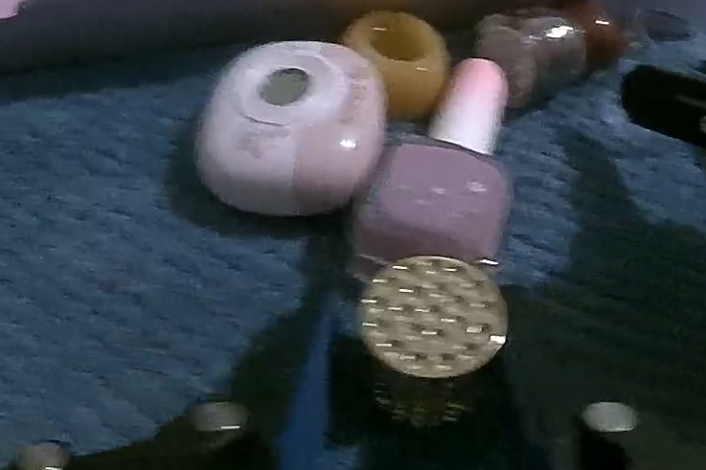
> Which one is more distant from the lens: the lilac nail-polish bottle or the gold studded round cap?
The lilac nail-polish bottle is farther.
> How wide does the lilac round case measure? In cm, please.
Best guess: 4.6 centimeters.
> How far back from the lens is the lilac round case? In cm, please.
The depth is 13.3 centimeters.
